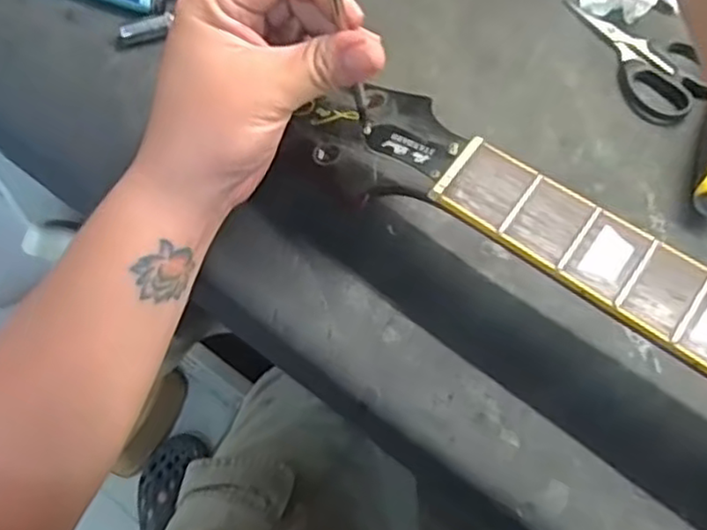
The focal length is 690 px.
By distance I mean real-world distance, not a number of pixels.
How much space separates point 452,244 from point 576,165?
100 mm

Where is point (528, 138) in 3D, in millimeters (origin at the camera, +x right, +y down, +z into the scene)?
(111, -80, 465)

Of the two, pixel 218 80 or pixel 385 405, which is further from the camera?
pixel 385 405

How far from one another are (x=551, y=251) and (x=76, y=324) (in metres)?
0.240

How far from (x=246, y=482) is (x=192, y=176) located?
0.307 meters

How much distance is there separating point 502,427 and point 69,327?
0.778ft

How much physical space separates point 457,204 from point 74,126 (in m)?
0.262

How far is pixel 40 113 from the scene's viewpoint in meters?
0.451

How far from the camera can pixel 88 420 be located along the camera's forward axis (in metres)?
0.346

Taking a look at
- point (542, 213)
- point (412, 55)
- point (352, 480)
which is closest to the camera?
point (542, 213)

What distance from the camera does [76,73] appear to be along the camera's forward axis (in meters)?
0.454

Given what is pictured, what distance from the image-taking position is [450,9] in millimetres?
501

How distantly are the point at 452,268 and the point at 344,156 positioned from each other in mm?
95

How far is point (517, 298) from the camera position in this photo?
41.8 cm

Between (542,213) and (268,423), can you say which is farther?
(268,423)

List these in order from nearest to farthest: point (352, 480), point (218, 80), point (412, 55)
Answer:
1. point (218, 80)
2. point (412, 55)
3. point (352, 480)

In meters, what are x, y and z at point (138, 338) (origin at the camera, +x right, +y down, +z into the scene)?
(-0.114, 0.039, 0.352)

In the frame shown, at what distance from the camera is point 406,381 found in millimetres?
390

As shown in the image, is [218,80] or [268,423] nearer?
[218,80]

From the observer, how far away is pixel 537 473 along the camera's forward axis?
372 mm

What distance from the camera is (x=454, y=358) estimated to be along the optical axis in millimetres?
400

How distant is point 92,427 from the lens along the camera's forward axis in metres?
0.348

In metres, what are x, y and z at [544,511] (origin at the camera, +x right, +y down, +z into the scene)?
(0.100, 0.131, 0.366)
